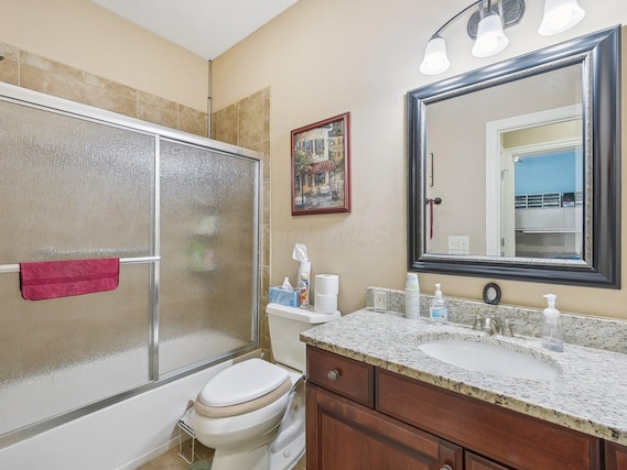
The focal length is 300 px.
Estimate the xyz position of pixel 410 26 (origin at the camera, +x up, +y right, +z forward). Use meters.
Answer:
(0.93, 0.43, 1.33)

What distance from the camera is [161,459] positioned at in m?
1.57

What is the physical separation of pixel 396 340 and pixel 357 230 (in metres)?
0.64

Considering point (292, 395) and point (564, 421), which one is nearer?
point (564, 421)

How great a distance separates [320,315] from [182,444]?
3.63 feet

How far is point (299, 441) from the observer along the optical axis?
5.14 ft

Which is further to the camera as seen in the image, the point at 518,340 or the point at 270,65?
the point at 270,65

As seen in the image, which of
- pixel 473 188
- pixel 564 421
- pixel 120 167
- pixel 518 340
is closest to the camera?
pixel 564 421

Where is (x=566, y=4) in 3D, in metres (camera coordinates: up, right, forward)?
(0.71, 0.78, 0.91)

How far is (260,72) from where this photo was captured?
203 centimetres

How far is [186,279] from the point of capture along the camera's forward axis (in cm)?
170

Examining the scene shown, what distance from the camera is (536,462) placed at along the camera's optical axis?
63 cm

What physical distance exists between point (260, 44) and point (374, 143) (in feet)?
4.01

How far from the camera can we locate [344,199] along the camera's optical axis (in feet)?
5.07

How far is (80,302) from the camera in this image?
4.41 ft

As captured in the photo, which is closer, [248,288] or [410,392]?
[410,392]

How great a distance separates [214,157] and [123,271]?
809 millimetres

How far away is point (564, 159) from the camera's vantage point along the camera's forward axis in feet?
3.25

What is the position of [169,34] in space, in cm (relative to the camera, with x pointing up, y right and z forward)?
(140, -100, 208)

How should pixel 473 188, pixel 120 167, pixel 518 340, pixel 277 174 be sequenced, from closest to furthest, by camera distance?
1. pixel 518 340
2. pixel 473 188
3. pixel 120 167
4. pixel 277 174

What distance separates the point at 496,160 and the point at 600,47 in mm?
416

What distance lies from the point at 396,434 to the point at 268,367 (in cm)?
81

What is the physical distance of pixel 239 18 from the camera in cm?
193
